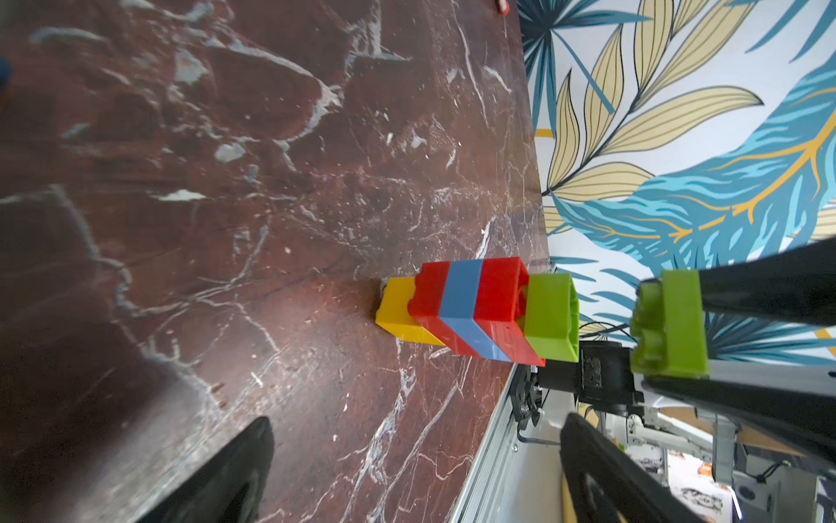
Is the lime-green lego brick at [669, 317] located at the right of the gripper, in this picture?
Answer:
Yes
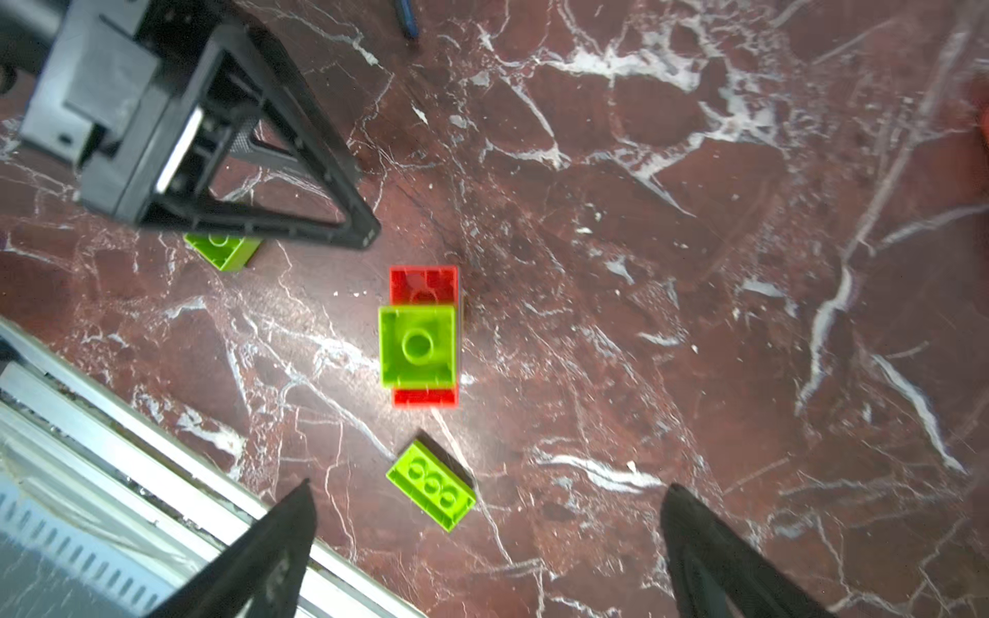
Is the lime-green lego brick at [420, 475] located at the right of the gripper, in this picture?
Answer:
No
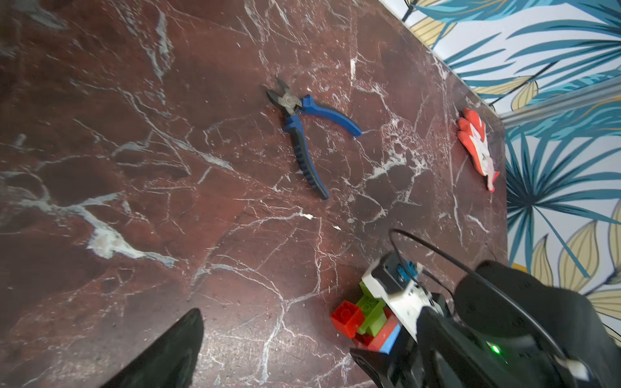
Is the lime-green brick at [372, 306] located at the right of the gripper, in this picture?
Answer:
Yes
